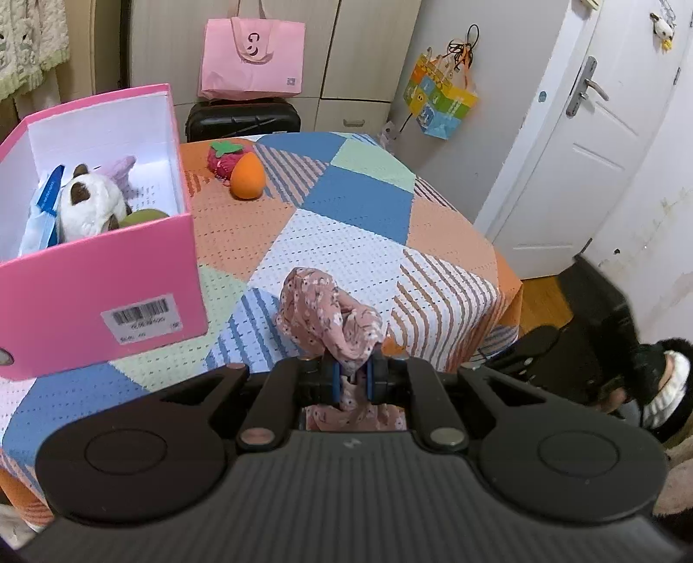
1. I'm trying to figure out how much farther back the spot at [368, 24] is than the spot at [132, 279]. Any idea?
81.1 cm
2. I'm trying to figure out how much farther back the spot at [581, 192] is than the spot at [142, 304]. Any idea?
88.5 cm
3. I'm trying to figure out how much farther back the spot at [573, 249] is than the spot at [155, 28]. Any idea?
74.1 cm
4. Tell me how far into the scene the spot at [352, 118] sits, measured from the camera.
126.8 cm
